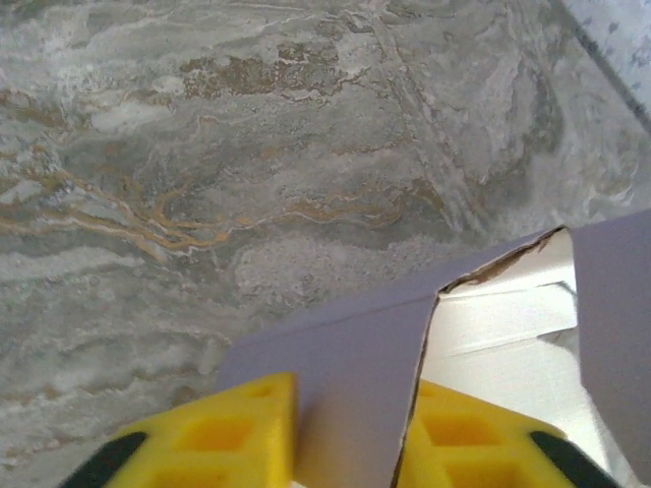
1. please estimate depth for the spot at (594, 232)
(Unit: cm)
9.1 centimetres
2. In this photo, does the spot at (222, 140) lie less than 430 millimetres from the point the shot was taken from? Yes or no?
yes
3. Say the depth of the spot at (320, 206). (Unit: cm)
24.5 centimetres
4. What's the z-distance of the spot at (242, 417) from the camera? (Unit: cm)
7.0 centimetres
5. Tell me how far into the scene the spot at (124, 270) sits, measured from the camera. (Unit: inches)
7.2 inches
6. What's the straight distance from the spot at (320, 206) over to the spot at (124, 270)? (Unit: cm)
11.4 centimetres
